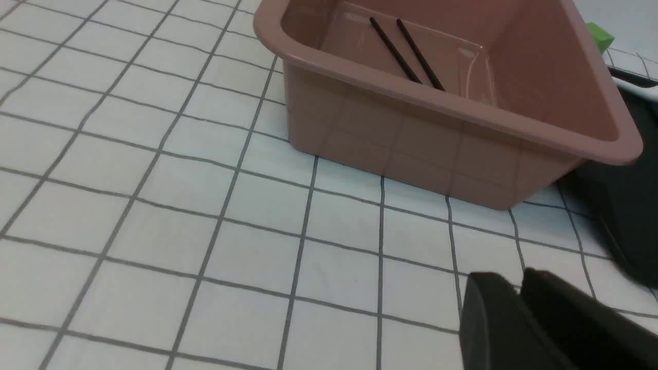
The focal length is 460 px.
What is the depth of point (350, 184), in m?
0.31
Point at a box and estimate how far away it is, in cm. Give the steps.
Pixel: (412, 139)
Endpoints: (287, 104), (625, 104)
Size in the image = 625 − 287 = 338 px
Real size ≈ 20.6 cm
Distance = focal length × real size ÷ size in the image = 460 × 20.6 ÷ 338 = 28.0 cm
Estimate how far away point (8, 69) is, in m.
0.30
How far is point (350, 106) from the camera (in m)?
0.26
